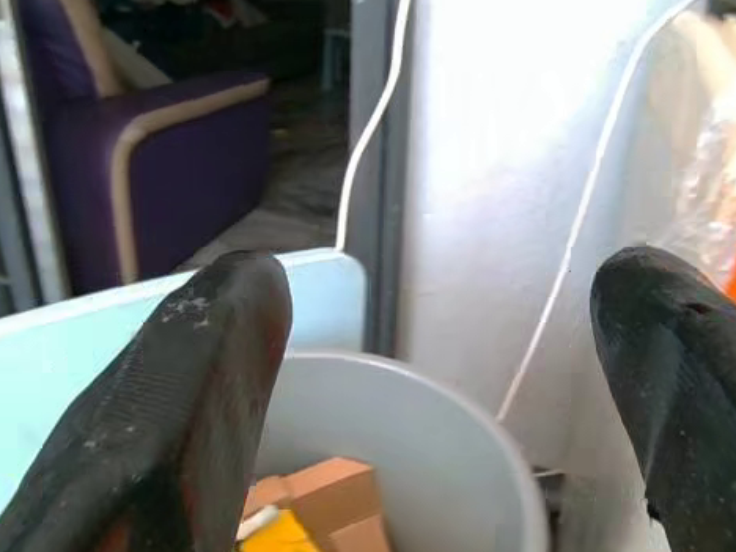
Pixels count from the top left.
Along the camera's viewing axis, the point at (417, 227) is 100.7 cm out.
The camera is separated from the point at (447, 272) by 102.7 cm.
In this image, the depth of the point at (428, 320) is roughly 107.0 cm.
